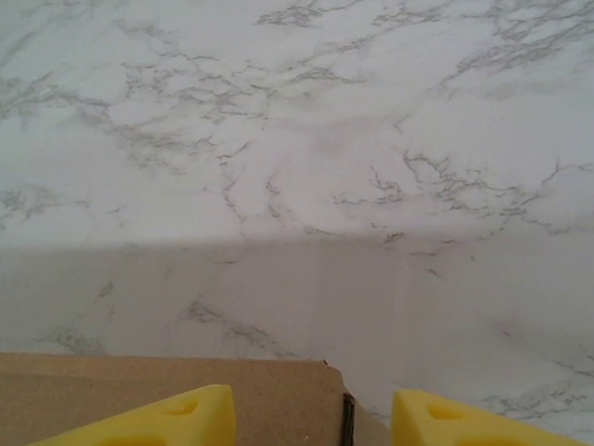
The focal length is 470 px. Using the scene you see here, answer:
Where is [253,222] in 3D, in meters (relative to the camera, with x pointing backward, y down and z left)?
(-0.337, 0.000, 0.031)

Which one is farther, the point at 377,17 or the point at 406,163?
the point at 377,17

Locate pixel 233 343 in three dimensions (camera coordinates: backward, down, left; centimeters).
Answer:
(-30.1, 7.9, 4.1)

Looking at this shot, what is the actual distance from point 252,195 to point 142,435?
0.927ft

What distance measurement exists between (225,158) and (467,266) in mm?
205

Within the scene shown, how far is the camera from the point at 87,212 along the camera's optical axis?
408mm

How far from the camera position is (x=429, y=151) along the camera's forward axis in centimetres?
30.8

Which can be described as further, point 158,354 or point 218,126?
point 218,126

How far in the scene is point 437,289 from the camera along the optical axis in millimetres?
267

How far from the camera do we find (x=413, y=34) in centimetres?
35.8

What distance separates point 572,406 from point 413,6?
1.004ft

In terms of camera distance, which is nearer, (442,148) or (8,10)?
(442,148)

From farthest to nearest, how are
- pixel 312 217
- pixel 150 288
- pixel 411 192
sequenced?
pixel 150 288
pixel 312 217
pixel 411 192

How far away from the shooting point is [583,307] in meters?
0.234

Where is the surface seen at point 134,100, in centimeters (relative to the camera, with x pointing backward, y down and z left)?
(-45.2, -11.7, 15.6)

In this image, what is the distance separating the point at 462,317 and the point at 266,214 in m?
0.152

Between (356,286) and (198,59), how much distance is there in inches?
11.01

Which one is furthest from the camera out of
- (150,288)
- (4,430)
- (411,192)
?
(150,288)

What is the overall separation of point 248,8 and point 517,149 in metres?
0.293

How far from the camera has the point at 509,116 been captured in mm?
298

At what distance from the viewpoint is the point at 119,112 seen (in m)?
0.453

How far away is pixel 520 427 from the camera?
7.0 centimetres

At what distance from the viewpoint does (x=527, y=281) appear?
25.1 centimetres
